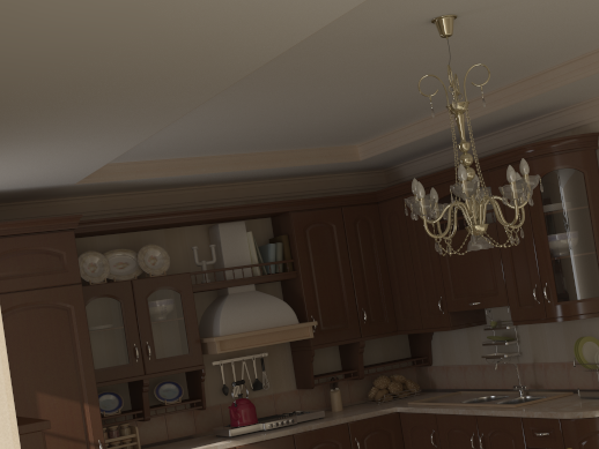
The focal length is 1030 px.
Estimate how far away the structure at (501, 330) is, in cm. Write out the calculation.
Endpoints: (500, 306), (500, 361)
Real size ≈ 35.3 cm
Apparent size = 361 − 306 = 55 px
Depth = focal length × real size ÷ apparent size = 1030 × 35.3 ÷ 55 = 661.1 cm
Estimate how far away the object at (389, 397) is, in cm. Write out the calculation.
Endpoints: (369, 391), (418, 393)
Real size ≈ 34.6 cm
Apparent size = √((418 − 369)² + (393 − 391)²) = 49 px
Depth = focal length × real size ÷ apparent size = 1030 × 34.6 ÷ 49 = 727.3 cm
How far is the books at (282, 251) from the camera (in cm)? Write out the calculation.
Endpoints: (281, 234), (285, 272)
Real size ≈ 26.6 cm
Apparent size = √((285 − 281)² + (272 − 234)²) = 38 px
Depth = focal length × real size ÷ apparent size = 1030 × 26.6 ÷ 38 = 721.0 cm
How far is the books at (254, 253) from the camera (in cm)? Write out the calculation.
Endpoints: (251, 231), (257, 276)
Real size ≈ 30.8 cm
Apparent size = √((257 − 251)² + (276 − 231)²) = 45 px
Depth = focal length × real size ÷ apparent size = 1030 × 30.8 ÷ 45 = 705.0 cm
